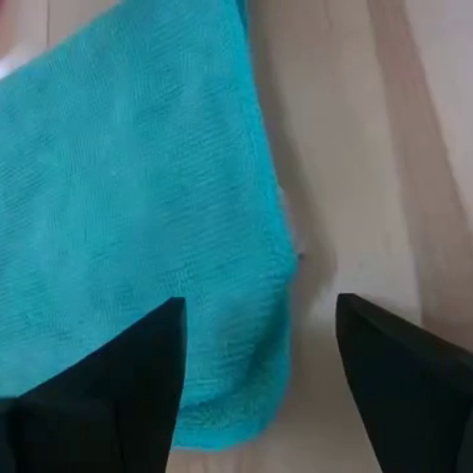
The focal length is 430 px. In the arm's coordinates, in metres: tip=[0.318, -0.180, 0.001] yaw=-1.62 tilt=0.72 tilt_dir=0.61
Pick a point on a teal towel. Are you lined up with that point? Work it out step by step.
Teal towel: at (79, 204)
Spot straight below the gripper: (262, 315)
Gap right in the image ≈ -0.070 m
Gap up in the image ≈ 0.041 m
Image right, in the arm's axes = (cos(yaw), sin(yaw)) = (cos(-1.62), sin(-1.62)) = (-0.049, -0.999)
Image up, in the arm's axes = (-sin(yaw), cos(yaw)) = (0.999, -0.049)
Move = gap right * image right + gap up * image up = -0.070 * (-0.049, -0.999) + 0.041 * (0.999, -0.049) = (0.044, 0.068) m
Target = tip + move = (0.318, -0.180) + (0.044, 0.068) = (0.362, -0.112) m
Distance to move = sqrt(0.044^2 + 0.068^2) = 0.081 m
Lined up (within 0.02 m)? 0.081 >= 0.02, so no
